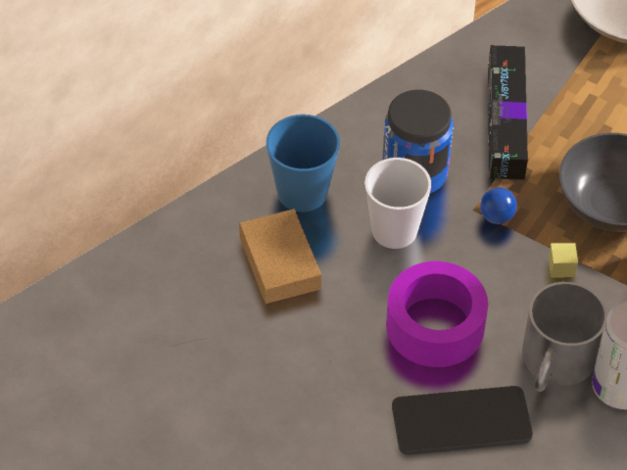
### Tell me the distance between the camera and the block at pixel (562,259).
2.14 m

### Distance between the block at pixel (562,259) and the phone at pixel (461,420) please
0.24 m

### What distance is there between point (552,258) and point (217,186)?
0.41 m

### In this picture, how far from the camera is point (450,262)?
2.12 m

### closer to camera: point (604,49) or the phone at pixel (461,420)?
The phone at pixel (461,420)

